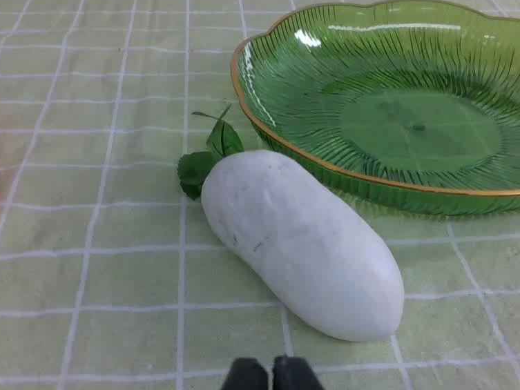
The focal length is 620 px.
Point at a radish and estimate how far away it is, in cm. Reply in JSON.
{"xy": [301, 241], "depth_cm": 26.0}
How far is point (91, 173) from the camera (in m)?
0.369
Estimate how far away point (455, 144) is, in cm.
40.1
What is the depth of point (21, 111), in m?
0.421
